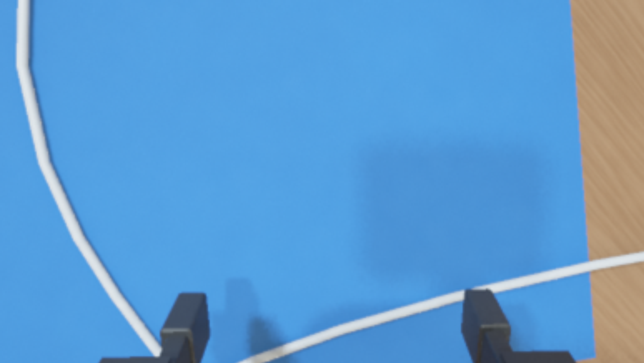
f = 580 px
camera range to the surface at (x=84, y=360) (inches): 7.3
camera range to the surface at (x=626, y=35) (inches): 7.6
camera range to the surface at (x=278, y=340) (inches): 7.5
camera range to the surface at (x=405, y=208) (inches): 7.5
